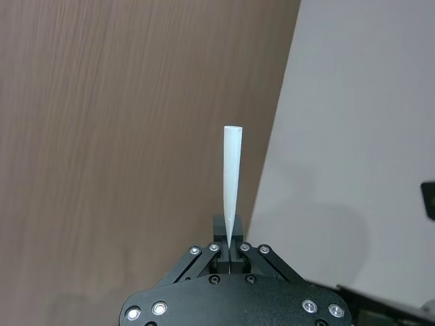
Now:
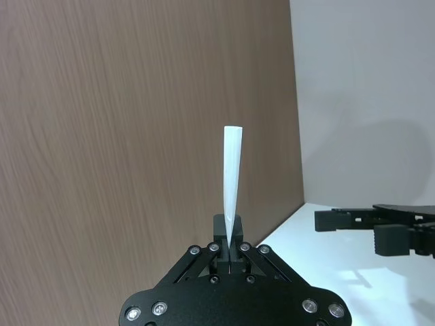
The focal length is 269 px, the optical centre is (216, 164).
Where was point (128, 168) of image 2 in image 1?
[82, 167]
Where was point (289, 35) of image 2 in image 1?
[276, 100]
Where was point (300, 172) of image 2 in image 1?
[246, 229]
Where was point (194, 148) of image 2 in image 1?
[158, 170]
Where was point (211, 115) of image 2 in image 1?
[186, 143]
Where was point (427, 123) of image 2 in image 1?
[371, 218]
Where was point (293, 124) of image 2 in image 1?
[255, 181]
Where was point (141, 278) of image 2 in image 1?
[44, 301]
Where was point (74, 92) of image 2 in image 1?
[57, 62]
